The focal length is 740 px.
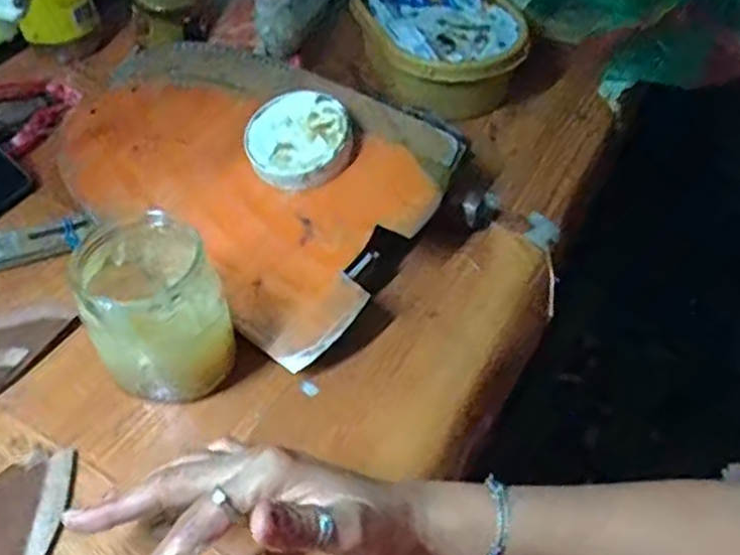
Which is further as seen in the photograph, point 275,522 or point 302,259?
point 302,259

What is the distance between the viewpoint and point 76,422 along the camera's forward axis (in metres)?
0.45

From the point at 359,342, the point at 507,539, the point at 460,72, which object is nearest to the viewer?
the point at 507,539

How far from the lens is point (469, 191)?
21.82 inches

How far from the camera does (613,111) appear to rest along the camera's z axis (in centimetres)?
67.0

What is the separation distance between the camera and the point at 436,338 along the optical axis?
50.2cm

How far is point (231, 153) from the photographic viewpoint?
55.6cm

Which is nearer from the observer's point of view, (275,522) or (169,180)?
(275,522)

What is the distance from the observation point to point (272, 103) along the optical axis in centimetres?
56.3

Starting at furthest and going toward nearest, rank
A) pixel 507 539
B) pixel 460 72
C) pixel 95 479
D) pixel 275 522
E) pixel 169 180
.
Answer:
pixel 460 72 > pixel 169 180 > pixel 95 479 > pixel 507 539 > pixel 275 522

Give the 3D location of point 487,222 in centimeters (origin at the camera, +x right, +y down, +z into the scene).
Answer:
(8.8, -4.2, 55.6)

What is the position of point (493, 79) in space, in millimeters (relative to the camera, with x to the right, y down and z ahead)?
(105, -168, 624)

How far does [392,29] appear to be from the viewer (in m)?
0.65

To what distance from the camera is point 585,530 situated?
37.9cm

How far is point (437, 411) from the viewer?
0.48 m

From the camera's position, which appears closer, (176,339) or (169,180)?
(176,339)

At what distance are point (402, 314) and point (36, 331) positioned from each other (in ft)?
0.80

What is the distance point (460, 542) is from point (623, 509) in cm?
8.6

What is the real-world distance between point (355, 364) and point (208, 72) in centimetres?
29.1

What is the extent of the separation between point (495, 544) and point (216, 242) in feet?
0.89

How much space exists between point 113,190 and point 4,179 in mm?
102

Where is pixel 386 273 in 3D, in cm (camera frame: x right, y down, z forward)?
(1.1, -0.3, 50.6)

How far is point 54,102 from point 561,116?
45.6 cm
